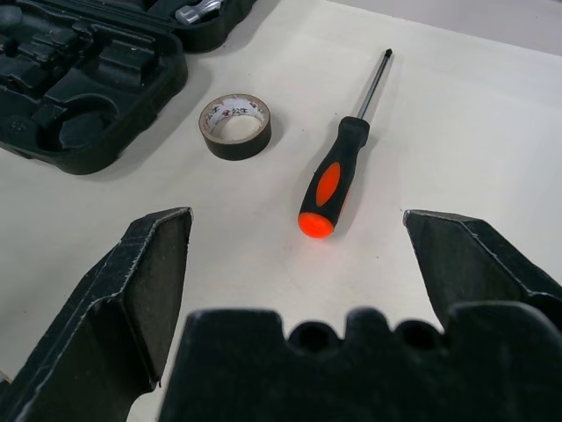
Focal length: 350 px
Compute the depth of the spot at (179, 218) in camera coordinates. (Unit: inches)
3.7 in
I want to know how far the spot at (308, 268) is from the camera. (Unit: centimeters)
21.4 cm
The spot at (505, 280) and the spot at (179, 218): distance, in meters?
0.074 m
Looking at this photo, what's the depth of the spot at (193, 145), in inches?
10.3 in
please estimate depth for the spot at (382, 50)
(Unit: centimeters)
29.8 cm
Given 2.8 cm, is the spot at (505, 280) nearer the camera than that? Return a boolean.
false
